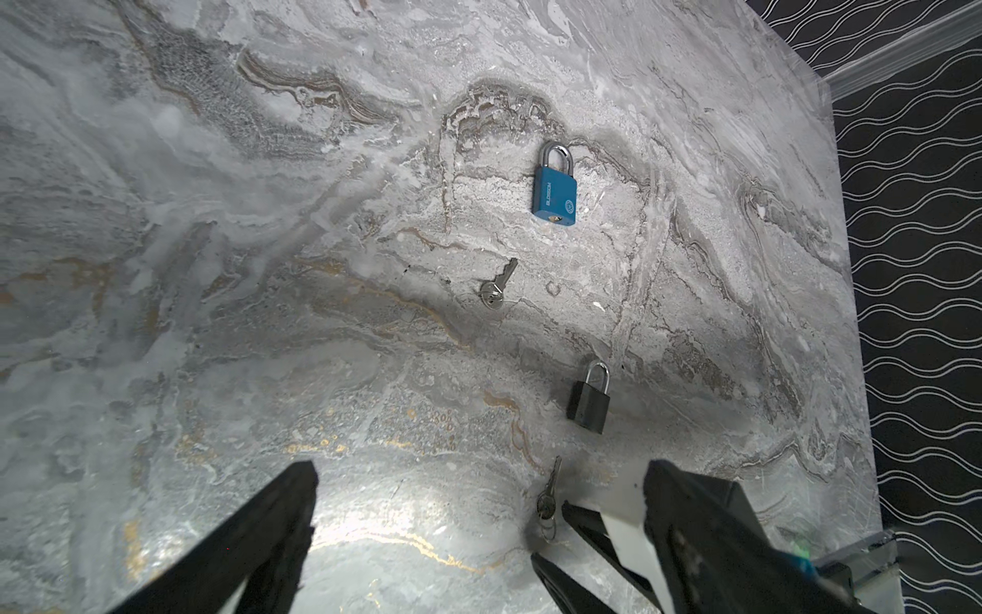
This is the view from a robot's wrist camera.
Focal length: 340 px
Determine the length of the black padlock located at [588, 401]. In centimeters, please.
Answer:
around 5.3 centimeters
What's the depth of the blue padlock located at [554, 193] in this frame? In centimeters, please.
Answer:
It's 26.5 centimeters away.
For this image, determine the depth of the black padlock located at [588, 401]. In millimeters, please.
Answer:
Looks like 261 millimeters.
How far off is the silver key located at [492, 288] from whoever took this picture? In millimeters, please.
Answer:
Around 244 millimeters.
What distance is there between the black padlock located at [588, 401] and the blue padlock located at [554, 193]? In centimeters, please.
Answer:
They're about 15.2 centimeters apart.
